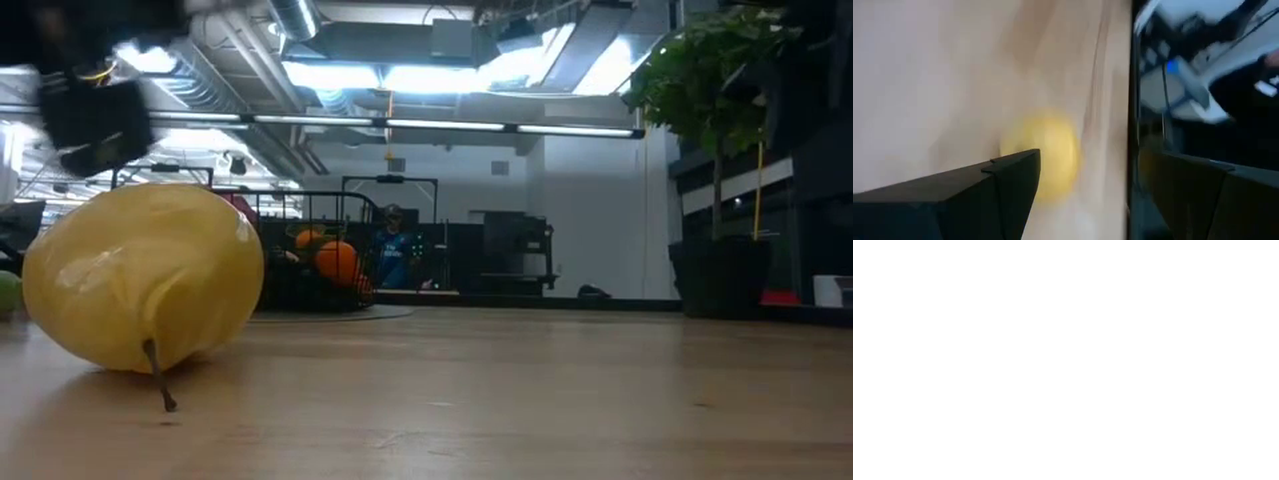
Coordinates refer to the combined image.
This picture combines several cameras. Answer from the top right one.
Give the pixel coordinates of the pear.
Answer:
[1047, 156]

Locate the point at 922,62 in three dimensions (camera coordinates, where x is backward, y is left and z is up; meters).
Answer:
(-0.198, 0.135, 0.056)

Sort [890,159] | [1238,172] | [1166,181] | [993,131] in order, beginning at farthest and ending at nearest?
[993,131]
[890,159]
[1166,181]
[1238,172]

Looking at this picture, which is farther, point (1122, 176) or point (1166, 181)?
point (1122, 176)

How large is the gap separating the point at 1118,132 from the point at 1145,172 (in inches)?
10.67

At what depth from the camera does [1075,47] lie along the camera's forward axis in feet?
1.246

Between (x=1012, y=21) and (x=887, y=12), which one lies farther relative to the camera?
(x=1012, y=21)

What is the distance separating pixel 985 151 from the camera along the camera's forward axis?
207mm

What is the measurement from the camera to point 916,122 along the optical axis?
17.7cm

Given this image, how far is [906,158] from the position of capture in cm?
16.4

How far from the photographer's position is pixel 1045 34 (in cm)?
33.5

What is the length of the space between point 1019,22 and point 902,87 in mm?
184

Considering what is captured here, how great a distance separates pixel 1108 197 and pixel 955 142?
0.205 metres

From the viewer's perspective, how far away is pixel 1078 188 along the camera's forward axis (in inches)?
10.45

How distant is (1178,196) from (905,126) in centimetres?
19.6

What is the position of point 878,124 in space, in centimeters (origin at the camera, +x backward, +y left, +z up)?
(-16.0, 14.2, -0.1)

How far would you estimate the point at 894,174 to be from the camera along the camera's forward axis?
0.156m

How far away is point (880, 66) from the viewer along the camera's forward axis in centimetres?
17.5
